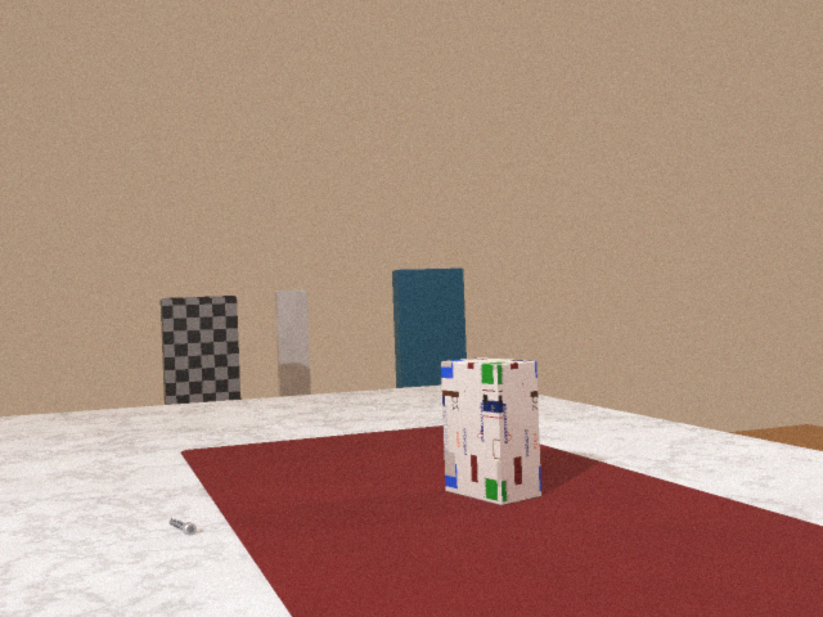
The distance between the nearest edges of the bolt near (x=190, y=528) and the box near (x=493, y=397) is 18.1 cm.
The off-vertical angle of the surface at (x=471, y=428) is 0 deg.
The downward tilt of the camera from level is 1 deg.
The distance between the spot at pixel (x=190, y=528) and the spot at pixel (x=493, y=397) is 21.1 cm.
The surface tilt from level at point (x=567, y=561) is 0 deg.
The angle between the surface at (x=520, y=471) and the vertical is 0 deg.
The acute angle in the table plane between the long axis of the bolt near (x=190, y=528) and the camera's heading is 39 deg.
